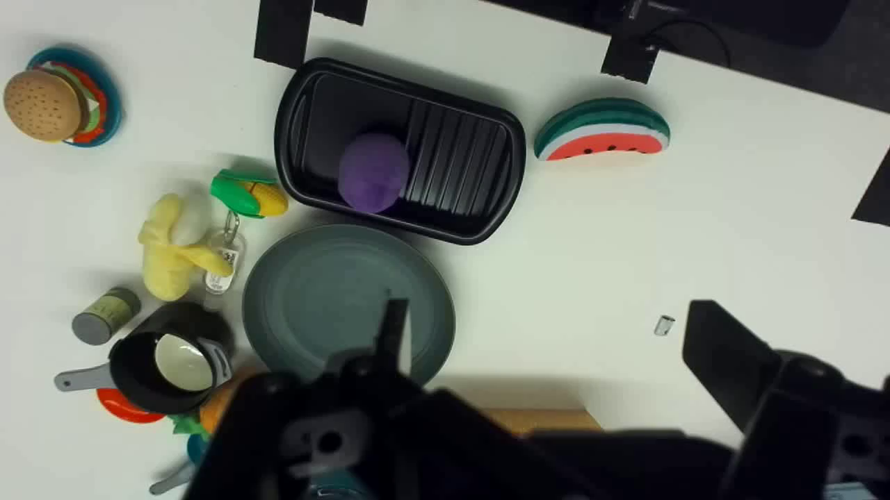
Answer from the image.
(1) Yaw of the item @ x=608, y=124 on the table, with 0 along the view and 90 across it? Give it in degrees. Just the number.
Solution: 79
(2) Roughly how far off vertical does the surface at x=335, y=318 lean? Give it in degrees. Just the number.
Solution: 88
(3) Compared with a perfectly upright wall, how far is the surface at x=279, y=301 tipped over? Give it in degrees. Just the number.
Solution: 65
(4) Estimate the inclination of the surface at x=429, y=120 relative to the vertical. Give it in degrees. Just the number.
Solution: 86
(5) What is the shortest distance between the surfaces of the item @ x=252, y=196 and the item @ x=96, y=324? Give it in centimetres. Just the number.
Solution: 8
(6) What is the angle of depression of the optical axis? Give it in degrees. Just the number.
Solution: 65
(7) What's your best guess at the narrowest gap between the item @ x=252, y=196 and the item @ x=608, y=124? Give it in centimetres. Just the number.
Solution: 27
